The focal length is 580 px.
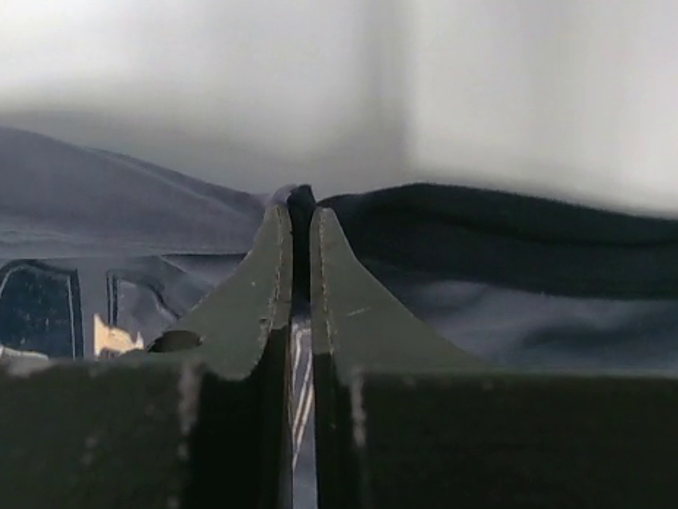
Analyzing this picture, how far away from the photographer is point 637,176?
7.93 inches

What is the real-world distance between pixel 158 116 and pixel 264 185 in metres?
0.06

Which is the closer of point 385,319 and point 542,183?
point 385,319

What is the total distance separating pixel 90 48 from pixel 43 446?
0.809ft

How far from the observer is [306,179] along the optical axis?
0.22m

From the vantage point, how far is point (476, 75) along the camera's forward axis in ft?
0.69

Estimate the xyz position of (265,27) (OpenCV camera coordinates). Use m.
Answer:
(-0.030, -0.096, 0.222)

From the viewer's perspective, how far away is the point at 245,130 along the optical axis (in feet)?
0.74

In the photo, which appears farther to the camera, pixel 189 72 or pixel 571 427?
pixel 189 72

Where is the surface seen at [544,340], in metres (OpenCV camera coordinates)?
(0.074, 0.030, 0.201)

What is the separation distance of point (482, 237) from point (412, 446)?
168 millimetres

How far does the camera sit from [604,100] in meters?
0.20

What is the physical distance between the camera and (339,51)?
8.55 inches

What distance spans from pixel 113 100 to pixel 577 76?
193 millimetres

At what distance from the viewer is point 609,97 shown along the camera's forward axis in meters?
0.20

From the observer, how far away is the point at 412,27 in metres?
0.21

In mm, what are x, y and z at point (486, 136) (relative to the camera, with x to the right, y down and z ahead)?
(57, -46, 209)

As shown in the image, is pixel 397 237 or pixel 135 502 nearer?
pixel 135 502

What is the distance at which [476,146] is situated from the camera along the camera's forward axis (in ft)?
0.69

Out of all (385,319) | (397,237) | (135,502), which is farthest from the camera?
(397,237)

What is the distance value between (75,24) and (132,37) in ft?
0.10

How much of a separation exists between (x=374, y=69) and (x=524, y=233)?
8.6 centimetres

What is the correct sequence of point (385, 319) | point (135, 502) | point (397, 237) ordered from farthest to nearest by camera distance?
1. point (397, 237)
2. point (385, 319)
3. point (135, 502)
